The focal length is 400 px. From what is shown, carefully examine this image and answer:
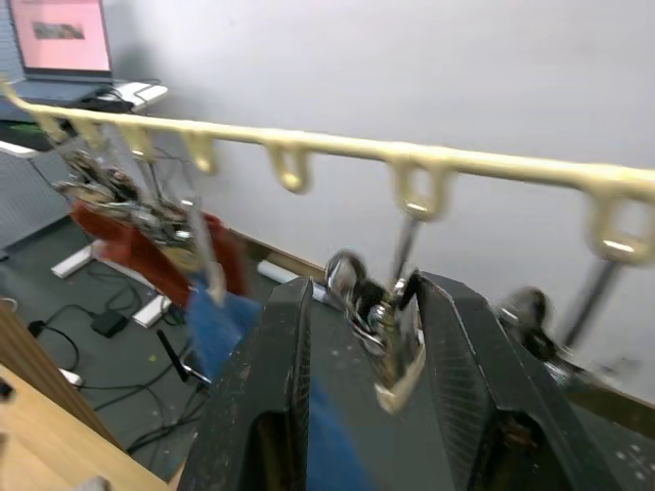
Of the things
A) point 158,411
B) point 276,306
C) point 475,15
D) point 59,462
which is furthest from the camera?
point 158,411

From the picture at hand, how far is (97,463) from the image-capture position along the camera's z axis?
293 millimetres

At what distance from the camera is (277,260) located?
1.334 m

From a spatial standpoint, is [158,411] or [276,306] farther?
[158,411]

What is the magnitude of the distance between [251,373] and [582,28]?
75.4cm

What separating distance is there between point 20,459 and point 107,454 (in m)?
0.065

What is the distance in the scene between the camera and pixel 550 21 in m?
0.616

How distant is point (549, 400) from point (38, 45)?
4.740 ft

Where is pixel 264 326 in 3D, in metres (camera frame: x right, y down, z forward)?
(-0.012, 0.016, 0.076)

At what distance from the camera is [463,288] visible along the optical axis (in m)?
0.086

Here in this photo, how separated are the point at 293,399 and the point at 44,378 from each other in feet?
1.878

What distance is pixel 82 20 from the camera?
3.341 feet

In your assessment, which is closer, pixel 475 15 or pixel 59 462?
pixel 59 462

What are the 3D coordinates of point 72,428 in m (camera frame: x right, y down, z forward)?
(-0.205, 0.148, 0.316)

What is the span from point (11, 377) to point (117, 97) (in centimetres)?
85.1

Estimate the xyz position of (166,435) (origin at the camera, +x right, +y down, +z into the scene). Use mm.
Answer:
(-381, 455, 934)

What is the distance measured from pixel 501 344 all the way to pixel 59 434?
14.50 inches

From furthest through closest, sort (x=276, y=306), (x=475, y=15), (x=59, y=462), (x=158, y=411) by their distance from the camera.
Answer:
(x=158, y=411) → (x=475, y=15) → (x=59, y=462) → (x=276, y=306)

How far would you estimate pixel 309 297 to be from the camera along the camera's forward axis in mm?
92

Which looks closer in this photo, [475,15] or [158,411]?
[475,15]

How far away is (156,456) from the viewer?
0.899 meters

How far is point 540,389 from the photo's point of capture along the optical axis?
0.062 m

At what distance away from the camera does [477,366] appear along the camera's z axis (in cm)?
6.5
